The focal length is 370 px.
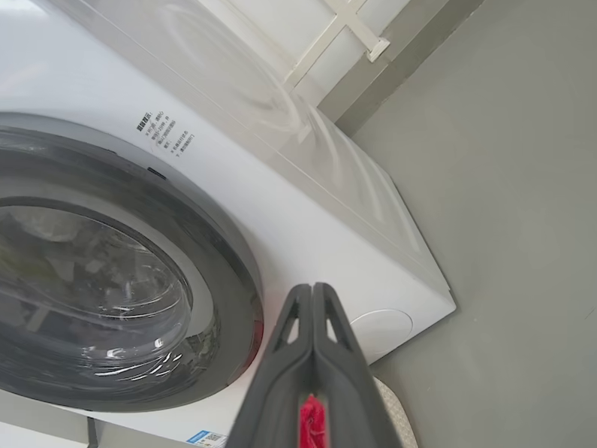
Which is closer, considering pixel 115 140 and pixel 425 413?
pixel 115 140

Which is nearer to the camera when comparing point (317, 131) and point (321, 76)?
point (317, 131)

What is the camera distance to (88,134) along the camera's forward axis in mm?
314

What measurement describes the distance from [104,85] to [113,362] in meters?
0.394

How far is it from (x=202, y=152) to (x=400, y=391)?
41.8cm

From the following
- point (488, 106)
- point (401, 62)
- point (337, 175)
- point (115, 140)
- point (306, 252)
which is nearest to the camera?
point (115, 140)

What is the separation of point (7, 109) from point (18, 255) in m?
0.181

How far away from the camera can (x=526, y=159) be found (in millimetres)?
548

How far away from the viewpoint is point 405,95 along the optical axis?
0.924 metres

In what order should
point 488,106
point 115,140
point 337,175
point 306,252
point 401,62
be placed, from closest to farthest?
point 115,140, point 306,252, point 337,175, point 488,106, point 401,62

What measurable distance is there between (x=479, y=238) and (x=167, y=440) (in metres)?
0.941

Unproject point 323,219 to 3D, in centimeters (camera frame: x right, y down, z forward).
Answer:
(2.6, -0.4, 38.7)

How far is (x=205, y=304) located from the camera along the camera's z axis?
1.367ft

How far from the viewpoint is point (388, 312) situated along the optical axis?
479mm

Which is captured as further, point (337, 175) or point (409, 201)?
point (409, 201)

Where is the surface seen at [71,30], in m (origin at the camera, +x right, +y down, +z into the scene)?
(-0.174, -0.149, 0.280)

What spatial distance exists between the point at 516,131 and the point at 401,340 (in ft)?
1.261

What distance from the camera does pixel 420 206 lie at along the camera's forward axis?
0.677m

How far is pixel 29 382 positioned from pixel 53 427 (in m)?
1.028

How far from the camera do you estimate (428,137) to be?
758 millimetres

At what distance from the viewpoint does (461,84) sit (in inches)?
30.13

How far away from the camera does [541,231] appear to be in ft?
1.529

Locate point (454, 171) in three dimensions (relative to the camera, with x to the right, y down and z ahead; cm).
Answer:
(27.7, -9.2, 65.3)
